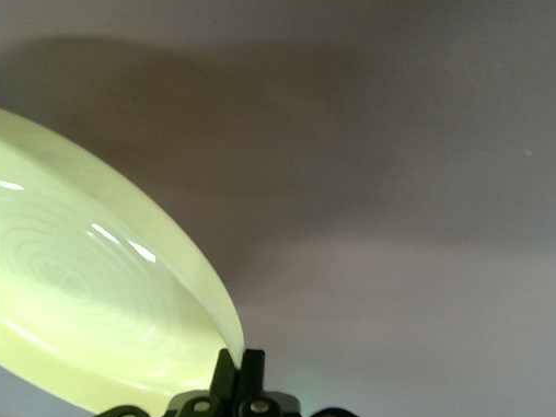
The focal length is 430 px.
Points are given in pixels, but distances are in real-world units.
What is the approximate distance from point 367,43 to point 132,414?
0.14 metres

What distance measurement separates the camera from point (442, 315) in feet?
0.88

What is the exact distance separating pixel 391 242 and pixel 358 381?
0.556ft

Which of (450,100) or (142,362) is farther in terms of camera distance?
(142,362)

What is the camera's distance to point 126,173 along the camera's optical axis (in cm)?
21.5

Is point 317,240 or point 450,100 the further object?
point 317,240

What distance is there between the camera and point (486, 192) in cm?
19.8

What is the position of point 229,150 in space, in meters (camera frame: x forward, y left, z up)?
(0.198, 0.023, 0.027)

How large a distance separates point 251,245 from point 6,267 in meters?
0.12

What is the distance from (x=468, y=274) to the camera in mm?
239

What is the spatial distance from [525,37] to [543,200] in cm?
8.2

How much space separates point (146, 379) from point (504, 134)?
7.70 inches

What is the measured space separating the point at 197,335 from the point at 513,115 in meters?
0.15

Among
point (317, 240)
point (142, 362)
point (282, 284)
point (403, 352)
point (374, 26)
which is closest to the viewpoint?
point (374, 26)

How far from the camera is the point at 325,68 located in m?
0.17

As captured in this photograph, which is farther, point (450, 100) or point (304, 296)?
point (304, 296)

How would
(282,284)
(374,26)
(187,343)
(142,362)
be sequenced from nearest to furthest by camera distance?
1. (374,26)
2. (187,343)
3. (142,362)
4. (282,284)

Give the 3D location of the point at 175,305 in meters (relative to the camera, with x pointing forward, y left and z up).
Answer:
(0.163, 0.040, -0.038)

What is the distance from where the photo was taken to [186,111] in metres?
0.19

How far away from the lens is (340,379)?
34.6 centimetres

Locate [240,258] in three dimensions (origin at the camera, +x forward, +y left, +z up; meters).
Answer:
(0.253, 0.023, -0.030)

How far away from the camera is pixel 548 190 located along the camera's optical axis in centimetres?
19.4

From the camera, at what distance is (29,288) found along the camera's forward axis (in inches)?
7.36
